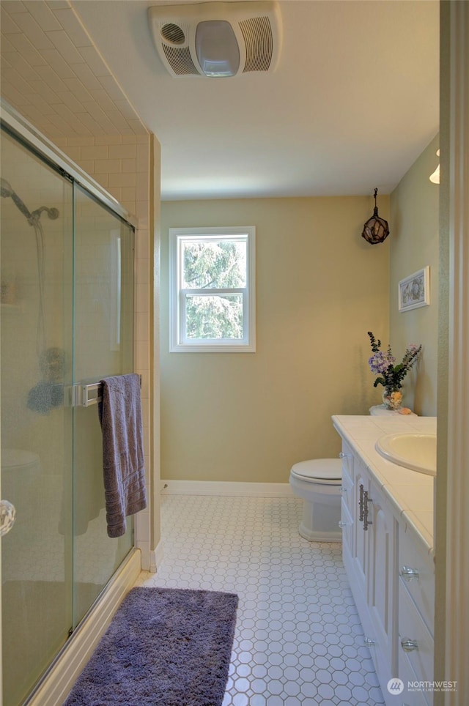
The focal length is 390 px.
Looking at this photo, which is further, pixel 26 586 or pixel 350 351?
pixel 350 351

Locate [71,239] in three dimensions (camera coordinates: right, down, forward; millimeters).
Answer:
(-622, -432, 1492)

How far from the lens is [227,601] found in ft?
6.10

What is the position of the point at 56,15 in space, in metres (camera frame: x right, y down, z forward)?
(-0.63, -1.19, 1.38)

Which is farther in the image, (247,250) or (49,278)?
(247,250)

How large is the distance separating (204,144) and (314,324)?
1.53 meters

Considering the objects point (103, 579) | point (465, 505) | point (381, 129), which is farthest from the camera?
point (381, 129)

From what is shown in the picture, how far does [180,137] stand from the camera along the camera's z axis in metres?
2.19

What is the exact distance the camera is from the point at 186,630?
1.66 meters

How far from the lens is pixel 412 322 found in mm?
2533

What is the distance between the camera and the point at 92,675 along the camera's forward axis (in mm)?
1421

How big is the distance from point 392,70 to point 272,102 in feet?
1.75

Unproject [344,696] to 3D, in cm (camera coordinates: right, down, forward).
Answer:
(38, 119, 136)

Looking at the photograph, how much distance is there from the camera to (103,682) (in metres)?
1.39

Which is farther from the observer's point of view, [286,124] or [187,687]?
[286,124]

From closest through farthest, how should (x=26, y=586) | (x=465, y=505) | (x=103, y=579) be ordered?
(x=465, y=505), (x=26, y=586), (x=103, y=579)

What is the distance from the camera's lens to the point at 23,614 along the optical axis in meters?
1.18

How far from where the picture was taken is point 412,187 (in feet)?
8.27

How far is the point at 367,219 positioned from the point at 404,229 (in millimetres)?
410

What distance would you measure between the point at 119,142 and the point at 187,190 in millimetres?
908

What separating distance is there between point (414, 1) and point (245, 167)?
1.36 metres

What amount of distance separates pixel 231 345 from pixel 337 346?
85cm

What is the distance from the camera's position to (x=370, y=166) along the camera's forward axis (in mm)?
2527
